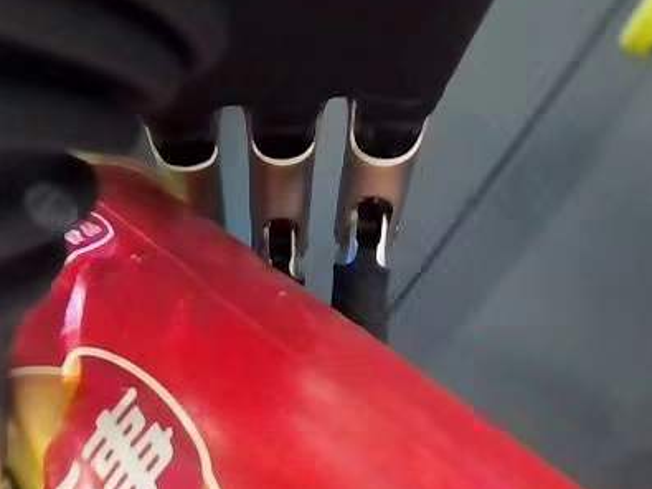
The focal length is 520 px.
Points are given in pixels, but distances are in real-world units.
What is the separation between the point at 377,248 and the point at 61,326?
0.084 m

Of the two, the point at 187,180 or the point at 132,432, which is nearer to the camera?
the point at 132,432

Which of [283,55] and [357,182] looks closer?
[283,55]

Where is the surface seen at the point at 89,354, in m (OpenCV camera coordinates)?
(-0.040, 0.018, 0.082)

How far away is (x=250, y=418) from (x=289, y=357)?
1.2 cm

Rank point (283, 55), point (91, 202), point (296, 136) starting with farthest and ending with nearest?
point (296, 136) > point (283, 55) > point (91, 202)

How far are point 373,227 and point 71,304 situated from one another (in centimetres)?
8.0

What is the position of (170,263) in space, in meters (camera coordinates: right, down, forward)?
(-0.028, 0.003, 0.092)

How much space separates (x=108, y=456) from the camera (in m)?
0.074

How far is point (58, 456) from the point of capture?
7.6cm

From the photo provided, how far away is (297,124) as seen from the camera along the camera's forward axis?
10.9 cm

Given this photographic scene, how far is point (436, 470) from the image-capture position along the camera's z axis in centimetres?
7.2

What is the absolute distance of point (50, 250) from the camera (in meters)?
0.059

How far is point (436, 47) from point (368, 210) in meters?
0.055

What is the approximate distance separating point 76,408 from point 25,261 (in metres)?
0.035

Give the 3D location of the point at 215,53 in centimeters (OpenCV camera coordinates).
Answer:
(-1.3, -2.2, 6.3)

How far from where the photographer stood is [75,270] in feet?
0.290

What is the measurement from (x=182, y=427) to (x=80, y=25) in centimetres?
5.5

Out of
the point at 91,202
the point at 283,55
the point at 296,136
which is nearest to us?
the point at 91,202

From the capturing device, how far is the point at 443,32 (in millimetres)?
85

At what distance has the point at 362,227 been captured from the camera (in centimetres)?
14.1

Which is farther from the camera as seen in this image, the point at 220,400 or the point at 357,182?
the point at 357,182

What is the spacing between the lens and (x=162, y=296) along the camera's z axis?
0.287 ft
